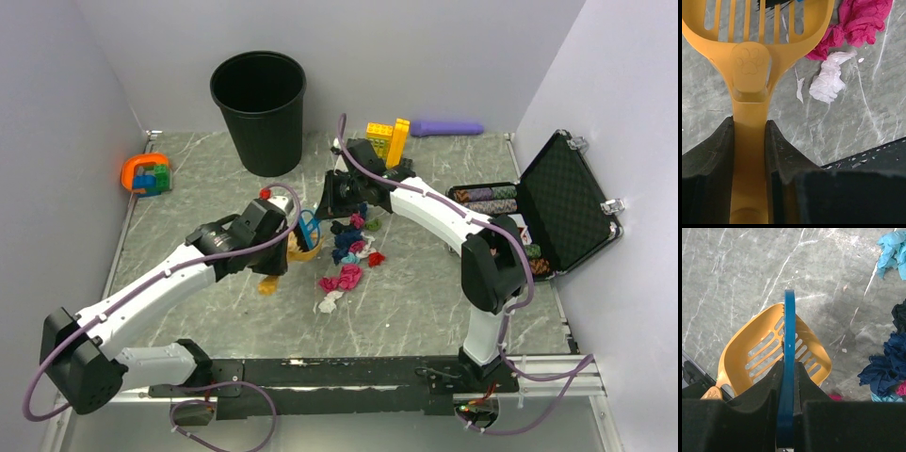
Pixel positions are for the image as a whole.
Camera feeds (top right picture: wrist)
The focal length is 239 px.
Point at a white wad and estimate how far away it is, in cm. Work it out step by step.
Position in the image: (828, 80)
Edges: (821, 101), (842, 52)
Size in pixels = √((842 − 821)² + (101 − 52)²) = 53 px
True size ≈ 6.2 cm
Depth = focal length × true size / size in pixels = 239 × 6.2 / 53 = 28.0 cm
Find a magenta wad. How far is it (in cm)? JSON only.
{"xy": [864, 11], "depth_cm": 25.0}
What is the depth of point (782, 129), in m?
0.307
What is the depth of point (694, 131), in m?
0.287
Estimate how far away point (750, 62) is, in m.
0.121
